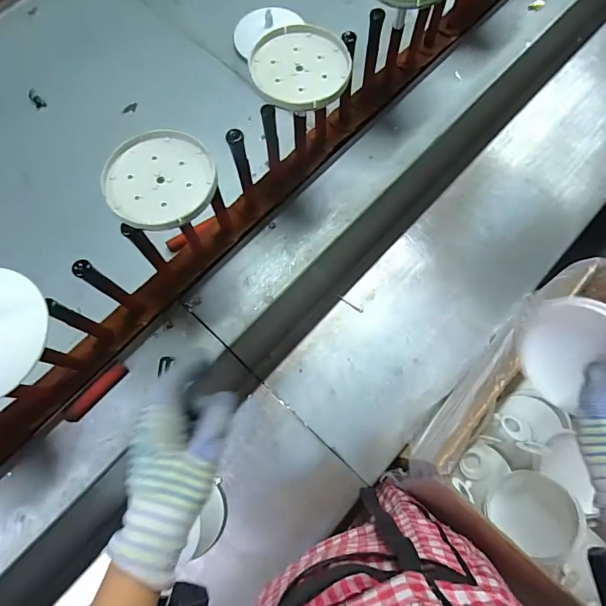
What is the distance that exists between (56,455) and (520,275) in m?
0.78

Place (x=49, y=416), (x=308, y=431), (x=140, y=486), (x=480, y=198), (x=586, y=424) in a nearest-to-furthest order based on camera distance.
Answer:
1. (x=140, y=486)
2. (x=586, y=424)
3. (x=49, y=416)
4. (x=308, y=431)
5. (x=480, y=198)

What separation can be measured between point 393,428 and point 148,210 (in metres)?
0.51

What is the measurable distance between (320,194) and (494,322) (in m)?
0.39

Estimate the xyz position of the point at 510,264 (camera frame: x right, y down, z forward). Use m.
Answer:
(0.381, -0.070, 0.752)

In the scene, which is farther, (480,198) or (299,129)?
(480,198)

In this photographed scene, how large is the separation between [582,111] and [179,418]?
97.9cm

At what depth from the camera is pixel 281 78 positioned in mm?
449

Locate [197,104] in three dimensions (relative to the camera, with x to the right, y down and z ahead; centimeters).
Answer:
(-17.2, -32.2, 66.7)

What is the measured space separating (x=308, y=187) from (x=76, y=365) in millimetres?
401

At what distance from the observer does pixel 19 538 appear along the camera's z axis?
0.48m

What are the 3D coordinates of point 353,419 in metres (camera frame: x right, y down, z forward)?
(0.084, 0.195, 0.686)

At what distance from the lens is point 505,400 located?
69.7 cm

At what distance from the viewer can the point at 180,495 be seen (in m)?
0.31

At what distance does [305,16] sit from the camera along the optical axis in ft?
2.27

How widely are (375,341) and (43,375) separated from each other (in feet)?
1.65

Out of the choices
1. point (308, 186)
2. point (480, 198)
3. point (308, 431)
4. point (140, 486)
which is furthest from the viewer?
point (480, 198)

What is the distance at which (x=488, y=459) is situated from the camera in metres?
0.65

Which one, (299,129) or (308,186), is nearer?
(299,129)

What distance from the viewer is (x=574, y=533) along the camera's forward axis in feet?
1.84

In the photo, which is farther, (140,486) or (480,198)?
(480,198)

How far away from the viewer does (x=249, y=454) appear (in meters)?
0.68

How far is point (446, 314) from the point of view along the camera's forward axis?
747 mm
